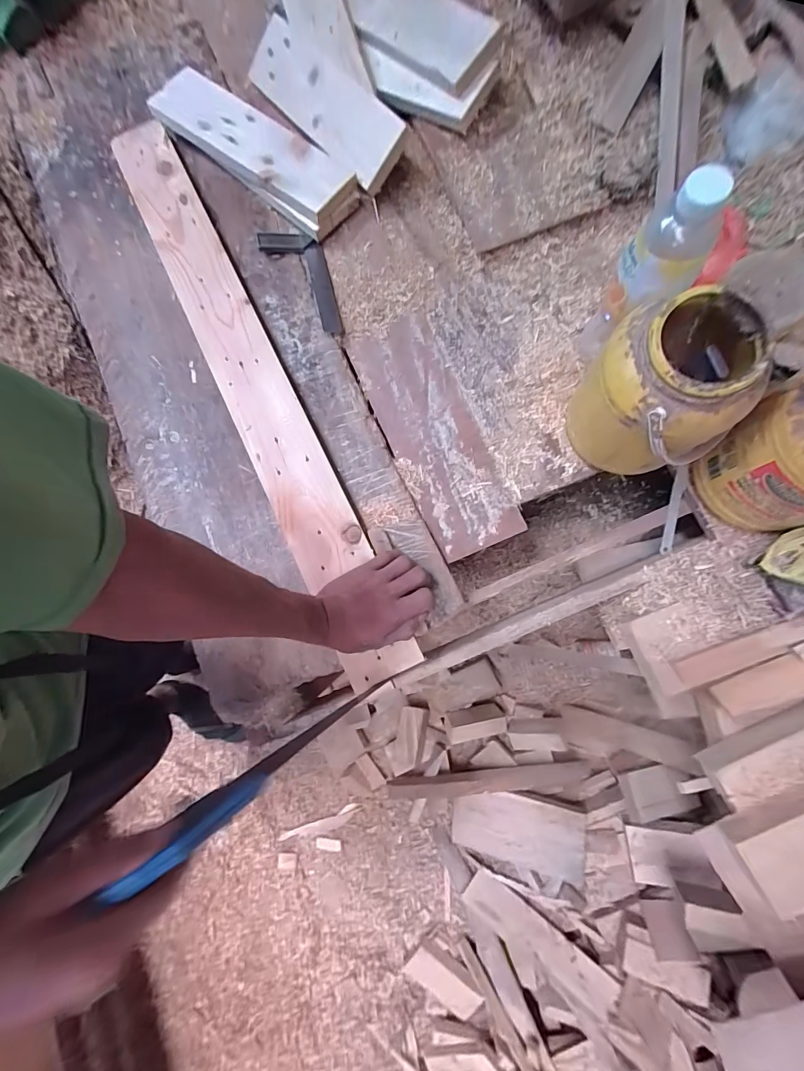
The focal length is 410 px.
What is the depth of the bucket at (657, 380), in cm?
49.0
